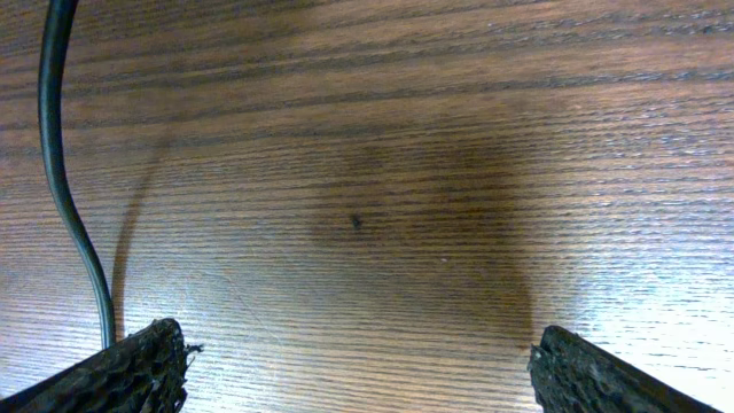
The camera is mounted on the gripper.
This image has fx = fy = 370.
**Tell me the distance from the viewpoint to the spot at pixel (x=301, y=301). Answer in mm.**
About 125 millimeters.

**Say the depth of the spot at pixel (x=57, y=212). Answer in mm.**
About 150 millimeters.

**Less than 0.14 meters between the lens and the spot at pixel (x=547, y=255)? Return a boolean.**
True

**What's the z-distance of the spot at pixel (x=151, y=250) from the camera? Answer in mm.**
About 139 millimeters.

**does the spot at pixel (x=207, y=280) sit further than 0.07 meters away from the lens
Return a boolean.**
True

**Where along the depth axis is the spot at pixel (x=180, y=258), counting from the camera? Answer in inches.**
About 5.4 inches.

